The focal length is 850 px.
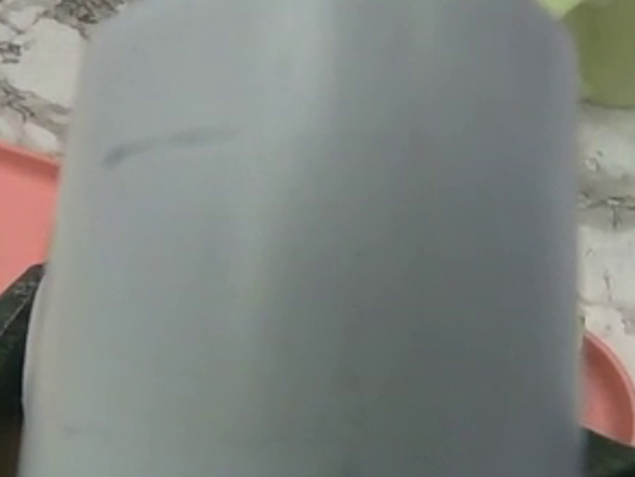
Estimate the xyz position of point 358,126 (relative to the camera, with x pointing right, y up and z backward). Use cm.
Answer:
(0.4, 1.1, -8.6)

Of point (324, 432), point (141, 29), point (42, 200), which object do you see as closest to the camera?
point (324, 432)

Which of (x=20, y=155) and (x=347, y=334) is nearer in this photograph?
(x=347, y=334)

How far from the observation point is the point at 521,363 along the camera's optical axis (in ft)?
0.281

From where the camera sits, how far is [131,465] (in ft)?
0.271

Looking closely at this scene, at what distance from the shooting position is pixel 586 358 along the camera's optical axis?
31.5 centimetres

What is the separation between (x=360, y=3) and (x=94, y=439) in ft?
0.176

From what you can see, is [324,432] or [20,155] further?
[20,155]

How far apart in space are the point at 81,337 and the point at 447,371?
39 mm

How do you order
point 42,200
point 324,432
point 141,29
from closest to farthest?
point 324,432 < point 141,29 < point 42,200

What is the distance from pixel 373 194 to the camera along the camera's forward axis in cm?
8.4

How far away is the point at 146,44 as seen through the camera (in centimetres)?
9.6

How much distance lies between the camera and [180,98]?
90mm

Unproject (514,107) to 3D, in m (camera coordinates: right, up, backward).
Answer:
(0.022, 0.015, -0.097)

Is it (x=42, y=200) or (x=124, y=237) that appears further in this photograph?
(x=42, y=200)

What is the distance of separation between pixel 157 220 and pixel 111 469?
0.99 inches

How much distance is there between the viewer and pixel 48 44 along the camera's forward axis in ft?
1.302

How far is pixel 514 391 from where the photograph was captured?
84mm

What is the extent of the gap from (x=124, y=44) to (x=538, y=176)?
0.165ft

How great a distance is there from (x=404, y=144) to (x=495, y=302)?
0.018 meters

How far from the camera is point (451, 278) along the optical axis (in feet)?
0.277

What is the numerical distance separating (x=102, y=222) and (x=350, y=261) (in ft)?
0.094

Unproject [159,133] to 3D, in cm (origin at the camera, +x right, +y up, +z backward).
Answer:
(-1.7, 1.1, -9.0)
